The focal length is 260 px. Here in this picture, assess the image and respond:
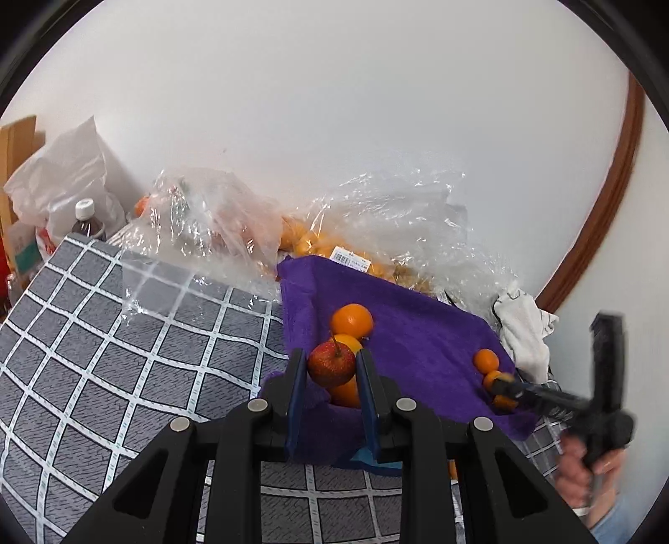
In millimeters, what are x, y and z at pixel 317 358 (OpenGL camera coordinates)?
(-6, -31, -113)

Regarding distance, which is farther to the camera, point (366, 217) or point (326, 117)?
point (366, 217)

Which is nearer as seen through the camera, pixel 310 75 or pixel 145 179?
pixel 310 75

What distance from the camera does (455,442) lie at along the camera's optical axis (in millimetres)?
62

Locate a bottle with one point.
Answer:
(86,220)

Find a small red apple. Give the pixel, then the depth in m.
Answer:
(331, 365), 0.110 m

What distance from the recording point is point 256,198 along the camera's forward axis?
334mm

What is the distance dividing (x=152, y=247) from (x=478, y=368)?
0.432 metres

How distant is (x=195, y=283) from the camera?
0.745 feet

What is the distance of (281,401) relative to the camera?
0.079 metres

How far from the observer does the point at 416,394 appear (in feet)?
0.781

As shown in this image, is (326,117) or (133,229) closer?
(133,229)

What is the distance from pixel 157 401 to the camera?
0.432 ft

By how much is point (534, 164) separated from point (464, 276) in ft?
1.018

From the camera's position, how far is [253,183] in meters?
0.385

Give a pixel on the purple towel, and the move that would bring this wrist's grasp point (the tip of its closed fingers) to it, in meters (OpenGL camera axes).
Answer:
(418, 335), offset (0.119, -0.026, -0.201)

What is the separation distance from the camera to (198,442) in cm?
6.2

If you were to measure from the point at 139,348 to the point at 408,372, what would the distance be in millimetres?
261

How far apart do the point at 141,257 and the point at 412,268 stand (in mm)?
396

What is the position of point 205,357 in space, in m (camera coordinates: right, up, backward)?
(-0.097, -0.052, -0.177)
